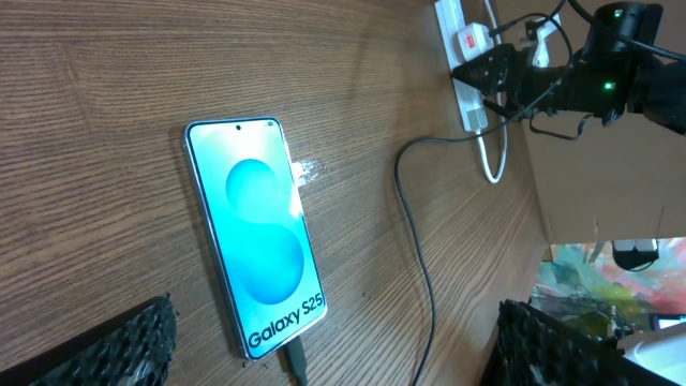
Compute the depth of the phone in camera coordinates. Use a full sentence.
Measured from the camera, the phone is 216 mm away.
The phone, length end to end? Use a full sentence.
The overall length of the phone works out to 145 mm.
